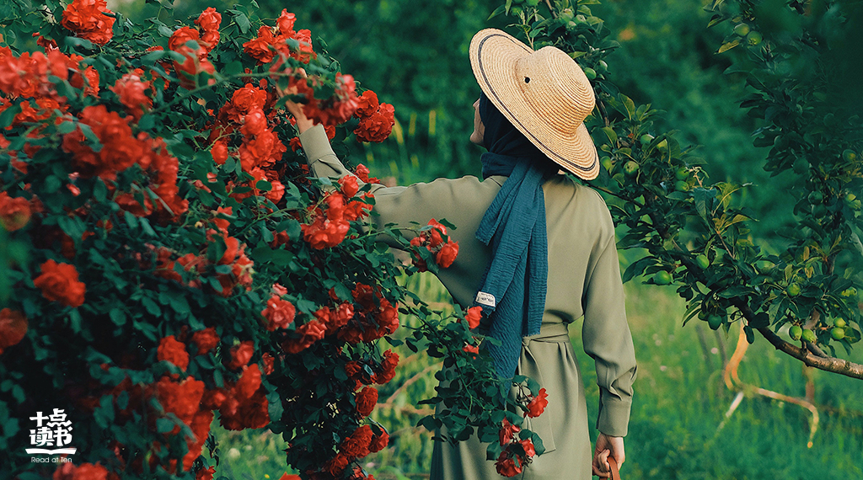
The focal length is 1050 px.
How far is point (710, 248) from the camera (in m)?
2.767
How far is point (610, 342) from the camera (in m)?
2.540
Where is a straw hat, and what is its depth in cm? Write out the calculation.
Pixel: (539, 98)
Endpoints: (480, 30), (598, 173)
Size in the image = √((598 − 480)² + (173 − 30)²) = 185 px
True size ≈ 43.9 cm
Depth = focal length × true size ÷ size in the image = 1050 × 43.9 ÷ 185 = 249.2 cm
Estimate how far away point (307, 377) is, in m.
2.292
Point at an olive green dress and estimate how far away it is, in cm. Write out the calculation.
Pixel: (564, 306)
Endpoints: (320, 127), (610, 435)
Size in the image = √((610 − 320)² + (435 − 127)²) = 423 px
True size ≈ 102.1 cm
Depth = focal length × true size ÷ size in the image = 1050 × 102.1 ÷ 423 = 253.4 cm
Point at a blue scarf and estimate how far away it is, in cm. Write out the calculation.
Pixel: (513, 238)
Endpoints: (482, 94), (513, 373)
Size in the image = √((513 − 482)² + (373 − 94)²) = 281 px
True size ≈ 65.4 cm
Depth = focal length × true size ÷ size in the image = 1050 × 65.4 ÷ 281 = 244.4 cm
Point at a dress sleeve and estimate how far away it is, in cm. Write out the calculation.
Pixel: (609, 339)
Endpoints: (606, 210), (616, 436)
Size in the image = √((616 − 606)² + (436 − 210)²) = 226 px
True size ≈ 55.1 cm
Depth = focal length × true size ÷ size in the image = 1050 × 55.1 ÷ 226 = 256.0 cm
